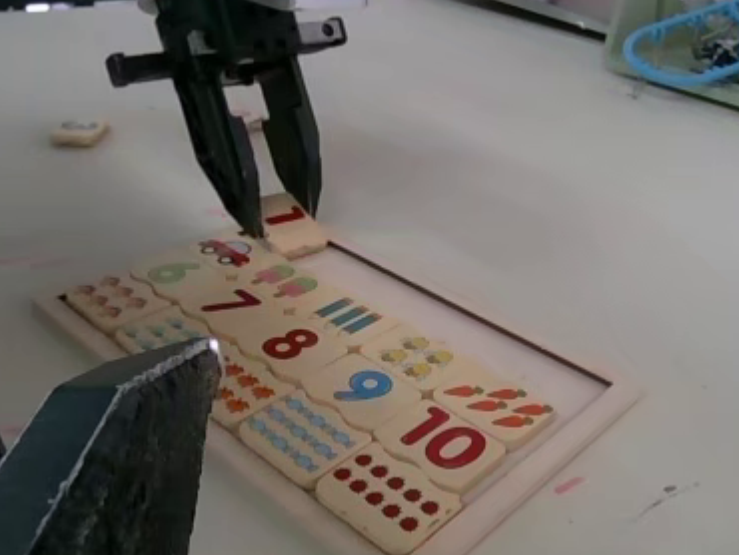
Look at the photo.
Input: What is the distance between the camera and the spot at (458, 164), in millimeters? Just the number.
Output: 448
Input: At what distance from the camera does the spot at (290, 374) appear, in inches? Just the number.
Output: 10.6
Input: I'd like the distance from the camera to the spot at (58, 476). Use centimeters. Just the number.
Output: 6.4
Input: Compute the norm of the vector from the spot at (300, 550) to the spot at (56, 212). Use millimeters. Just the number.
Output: 244
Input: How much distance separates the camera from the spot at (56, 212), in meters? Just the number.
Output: 0.385
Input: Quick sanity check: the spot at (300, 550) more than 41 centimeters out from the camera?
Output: No.
